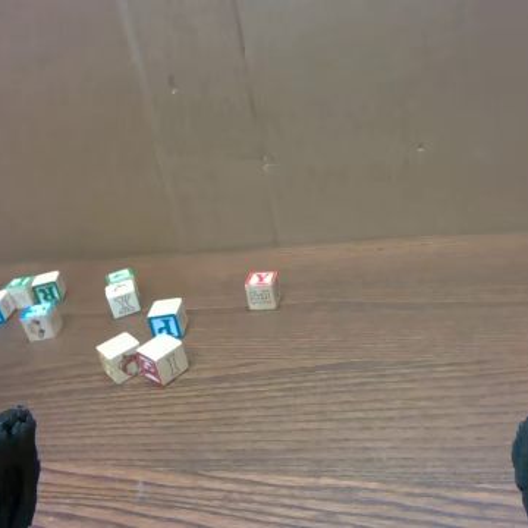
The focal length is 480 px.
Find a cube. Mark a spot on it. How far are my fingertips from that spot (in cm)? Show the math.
Where the fingertips would meet: at (286, 436), depth ≈ 9.5 cm
Cube: at (163, 358), depth ≈ 41.2 cm
Ahead = object depth - fingertip depth = 41.2 - 9.5 = 31.7 cm
Right of the fingertips ≈ -10.8 cm
Down from the fingertips ≈ 4.9 cm
Distance = √(ahead² + right² + down²) = √(31.7² + (-10.8)² + 4.9²) = 33.8 cm
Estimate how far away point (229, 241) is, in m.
0.678
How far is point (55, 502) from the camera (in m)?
0.324
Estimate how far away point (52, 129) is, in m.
0.663
